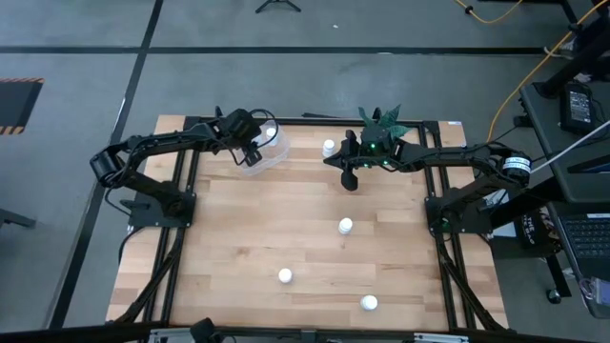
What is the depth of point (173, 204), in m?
0.923
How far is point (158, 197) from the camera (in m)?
0.886
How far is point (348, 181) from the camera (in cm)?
86.3
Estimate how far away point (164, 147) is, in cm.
73.7
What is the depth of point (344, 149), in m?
0.853
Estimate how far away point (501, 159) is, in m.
0.725
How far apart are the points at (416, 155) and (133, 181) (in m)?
0.727
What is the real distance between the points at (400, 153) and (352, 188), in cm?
16.8
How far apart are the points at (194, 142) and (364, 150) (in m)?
0.470
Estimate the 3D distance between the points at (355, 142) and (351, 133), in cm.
7.0
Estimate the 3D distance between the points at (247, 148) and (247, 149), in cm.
0.3
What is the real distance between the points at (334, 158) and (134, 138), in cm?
54.2
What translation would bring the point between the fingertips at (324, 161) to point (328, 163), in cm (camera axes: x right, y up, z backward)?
1.1, -0.6, 1.2
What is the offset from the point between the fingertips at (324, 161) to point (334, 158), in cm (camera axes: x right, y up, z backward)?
2.8, 0.8, 1.9
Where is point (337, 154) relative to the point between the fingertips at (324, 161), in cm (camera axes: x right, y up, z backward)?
3.9, 2.0, 2.8
